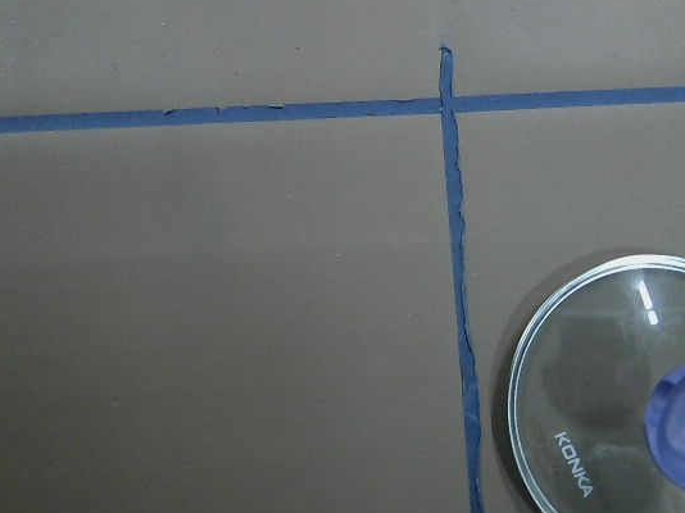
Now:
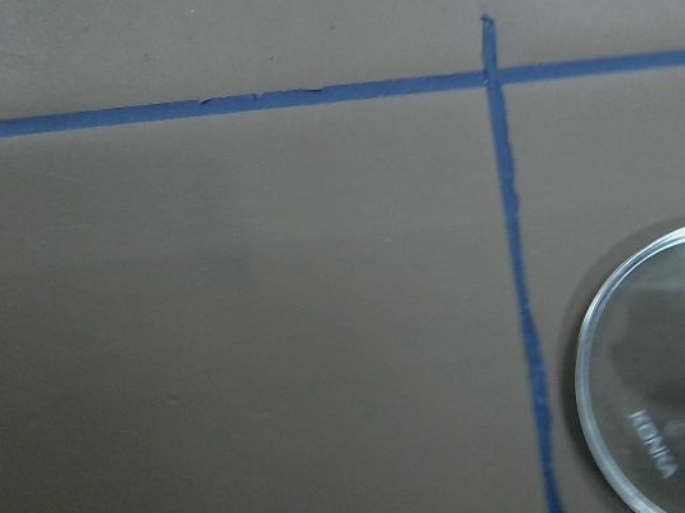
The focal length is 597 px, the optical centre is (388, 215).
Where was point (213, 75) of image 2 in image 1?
[177, 86]
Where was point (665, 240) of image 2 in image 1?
[599, 270]
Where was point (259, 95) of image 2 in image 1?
[221, 109]
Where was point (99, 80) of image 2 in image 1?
[65, 85]
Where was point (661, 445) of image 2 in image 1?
[579, 466]
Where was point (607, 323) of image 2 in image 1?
[540, 346]
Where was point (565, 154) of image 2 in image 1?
[510, 183]
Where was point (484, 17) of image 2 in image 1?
[443, 47]
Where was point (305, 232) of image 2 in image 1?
[258, 244]
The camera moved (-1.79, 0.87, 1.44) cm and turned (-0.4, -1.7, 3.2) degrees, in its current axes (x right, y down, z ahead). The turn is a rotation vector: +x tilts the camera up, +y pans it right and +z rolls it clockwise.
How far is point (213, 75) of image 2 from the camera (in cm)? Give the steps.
Match in image 1: (177, 86)
Lens distortion: small
Without the rotation = (177, 86) rotated by (0.4, 1.7, -3.2) degrees = (190, 94)
Shift in x = 190 - 213 = -23 px
Pixels from centre = 190 - 388 = -198 px
Depth = (focal length * move right - pixels from centre * move ahead) / shift = (597 * (-1.79) - (-198) * 1.44) / (-23) = (-1068.63 - (-285.12)) / (-23) = -783.51 / (-23) = 34.1 cm
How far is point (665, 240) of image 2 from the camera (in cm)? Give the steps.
Match in image 1: (599, 270)
Lens distortion: small
Without the rotation = (599, 270) rotated by (0.4, 1.7, -3.2) degrees = (622, 254)
Shift in x = 622 - 665 = -43 px
Pixels from centre = 622 - 388 = 234 px
Depth = (focal length * move right - pixels from centre * move ahead) / shift = (597 * (-1.79) - 234 * 1.44) / (-43) = (-1068.63 - 336.96) / (-43) = -1405.59 / (-43) = 32.7 cm
